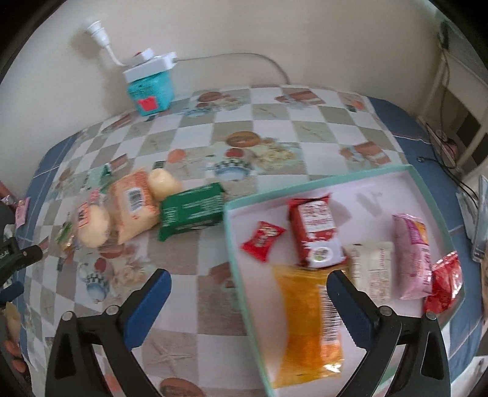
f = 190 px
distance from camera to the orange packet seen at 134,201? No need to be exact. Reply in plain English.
Estimated at 19 centimetres.
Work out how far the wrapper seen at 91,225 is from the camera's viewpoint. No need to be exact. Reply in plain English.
17 centimetres.
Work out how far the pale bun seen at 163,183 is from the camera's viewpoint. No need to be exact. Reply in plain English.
It's roughly 20 centimetres from the lens.
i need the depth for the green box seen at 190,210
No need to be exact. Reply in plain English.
Roughly 19 centimetres.
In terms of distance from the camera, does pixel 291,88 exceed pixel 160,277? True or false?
true
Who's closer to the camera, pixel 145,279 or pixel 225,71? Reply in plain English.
Pixel 145,279.
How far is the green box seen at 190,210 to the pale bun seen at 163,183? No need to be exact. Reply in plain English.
About 5 centimetres.
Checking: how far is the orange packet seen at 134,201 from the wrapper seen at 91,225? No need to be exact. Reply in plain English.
~7 centimetres
